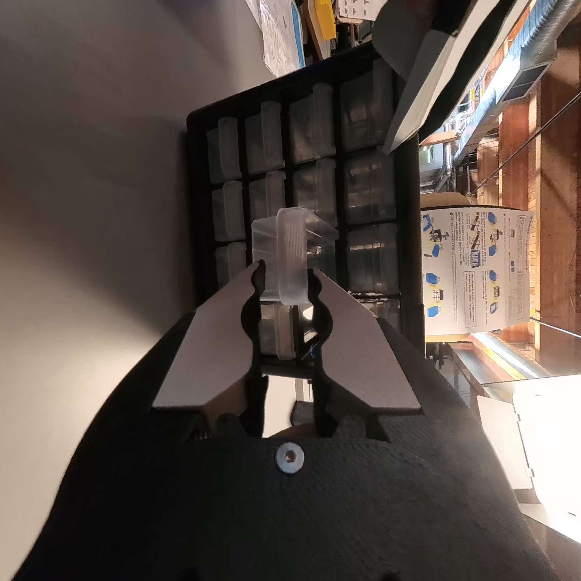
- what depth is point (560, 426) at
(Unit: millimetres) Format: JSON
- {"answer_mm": 446}
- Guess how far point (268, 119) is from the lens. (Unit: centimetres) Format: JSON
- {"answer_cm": 21.6}
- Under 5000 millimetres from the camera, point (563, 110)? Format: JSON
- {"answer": true}
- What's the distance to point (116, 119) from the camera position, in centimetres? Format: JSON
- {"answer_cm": 19.0}
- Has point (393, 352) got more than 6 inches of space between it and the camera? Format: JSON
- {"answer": false}
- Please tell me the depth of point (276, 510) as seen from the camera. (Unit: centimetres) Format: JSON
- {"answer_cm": 4.4}
